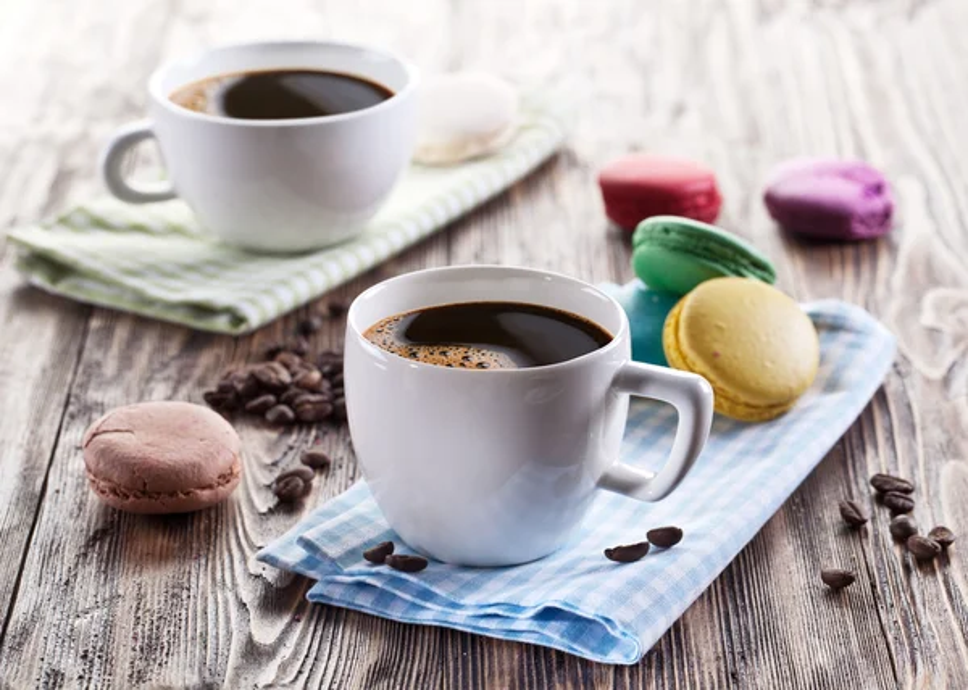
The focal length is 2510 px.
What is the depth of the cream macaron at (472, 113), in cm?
88.9
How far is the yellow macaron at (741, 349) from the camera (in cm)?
70.8
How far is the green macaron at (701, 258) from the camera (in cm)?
73.7
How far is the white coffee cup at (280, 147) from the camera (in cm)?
80.2
